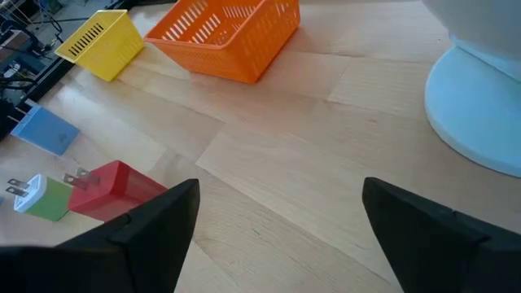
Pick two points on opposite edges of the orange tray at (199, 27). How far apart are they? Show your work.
True size: about 15.0 cm
Opposite edges: (146, 41), (286, 41)
Size in the image = 286 - 146 = 140 px
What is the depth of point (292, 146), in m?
0.19
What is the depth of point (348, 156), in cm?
17.0
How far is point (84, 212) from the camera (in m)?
0.19
